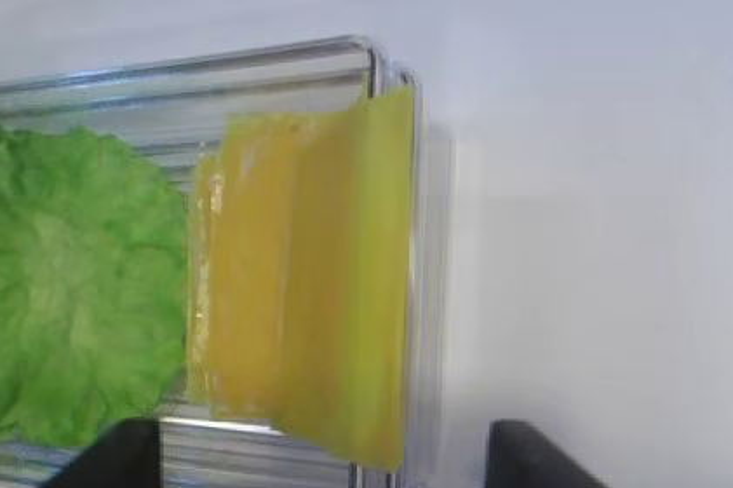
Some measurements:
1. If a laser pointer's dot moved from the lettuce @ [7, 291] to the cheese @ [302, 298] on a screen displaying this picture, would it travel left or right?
right
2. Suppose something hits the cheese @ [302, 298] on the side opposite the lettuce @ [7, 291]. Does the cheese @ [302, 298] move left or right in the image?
left
